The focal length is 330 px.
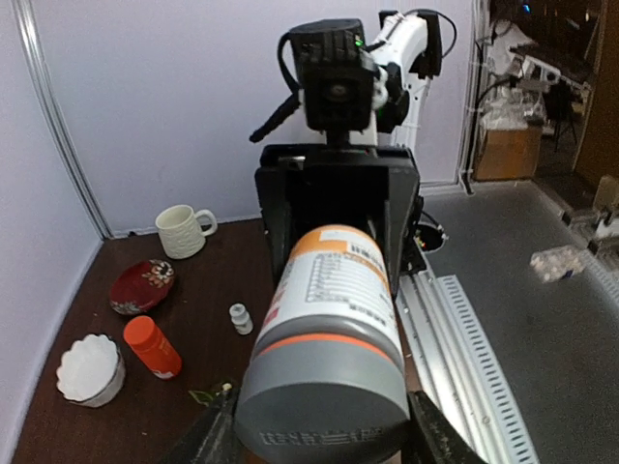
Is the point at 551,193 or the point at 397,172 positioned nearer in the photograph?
the point at 397,172

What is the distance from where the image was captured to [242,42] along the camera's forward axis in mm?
575

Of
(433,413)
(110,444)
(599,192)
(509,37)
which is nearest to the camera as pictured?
(433,413)

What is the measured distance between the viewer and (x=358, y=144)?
21.2cm

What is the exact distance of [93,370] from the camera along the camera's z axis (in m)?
0.448

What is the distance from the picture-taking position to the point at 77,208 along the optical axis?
704 millimetres

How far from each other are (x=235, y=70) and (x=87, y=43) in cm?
36.7

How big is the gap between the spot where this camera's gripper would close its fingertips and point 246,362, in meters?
0.422

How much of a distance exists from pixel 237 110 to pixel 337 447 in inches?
27.93

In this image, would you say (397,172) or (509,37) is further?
(509,37)

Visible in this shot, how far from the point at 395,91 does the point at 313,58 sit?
0.646ft

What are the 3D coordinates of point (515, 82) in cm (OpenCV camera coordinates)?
(48.4, -39.0, 63.2)

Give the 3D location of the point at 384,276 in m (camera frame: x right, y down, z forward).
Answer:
(0.027, 0.014, 0.132)

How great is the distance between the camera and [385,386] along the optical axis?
0.247ft

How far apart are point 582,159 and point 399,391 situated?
3.298 m

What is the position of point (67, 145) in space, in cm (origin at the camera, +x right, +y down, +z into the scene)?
(-64.2, -24.7, 63.8)

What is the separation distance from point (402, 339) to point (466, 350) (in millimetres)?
104

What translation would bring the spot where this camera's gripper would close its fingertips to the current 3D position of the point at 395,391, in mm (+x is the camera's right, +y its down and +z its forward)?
(19, -15, -17)

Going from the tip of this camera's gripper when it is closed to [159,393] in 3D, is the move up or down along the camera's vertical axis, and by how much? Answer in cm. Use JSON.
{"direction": "down", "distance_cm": 18.6}

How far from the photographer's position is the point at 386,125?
30.6 cm

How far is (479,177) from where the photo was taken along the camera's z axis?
80.5 centimetres

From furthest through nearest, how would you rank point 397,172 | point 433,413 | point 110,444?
point 110,444, point 397,172, point 433,413

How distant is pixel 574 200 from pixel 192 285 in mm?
2720

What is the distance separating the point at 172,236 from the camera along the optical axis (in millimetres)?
644

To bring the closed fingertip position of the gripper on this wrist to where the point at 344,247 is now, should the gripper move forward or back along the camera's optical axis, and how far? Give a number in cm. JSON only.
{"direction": "forward", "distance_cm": 3.8}

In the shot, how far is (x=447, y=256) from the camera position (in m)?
0.615

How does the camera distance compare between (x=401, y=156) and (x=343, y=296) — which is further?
(x=401, y=156)
